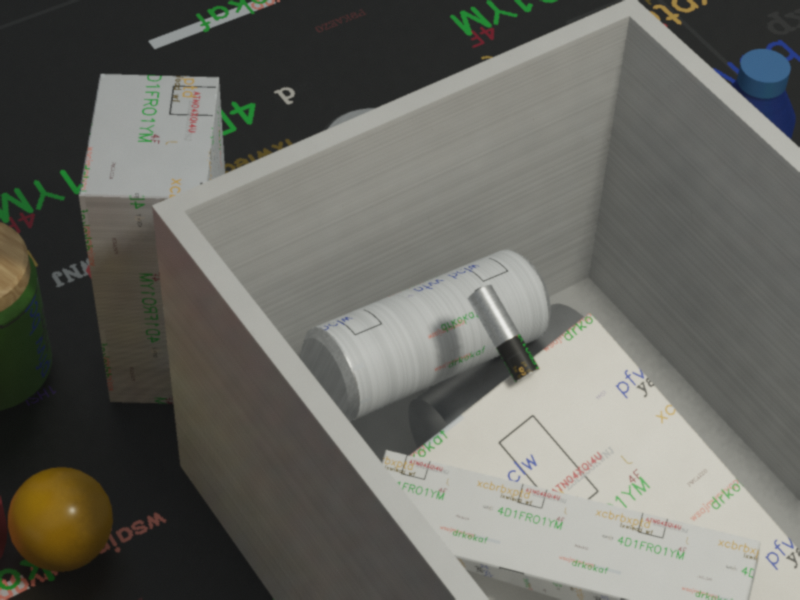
- How far off is the box at (117, 195) from the can at (421, 334), in mm? Digits only.
= 175
- please estimate depth for the battery
Answer in mm. Digits only.
= 938
- The ball width, in mm? Digits only.
= 56
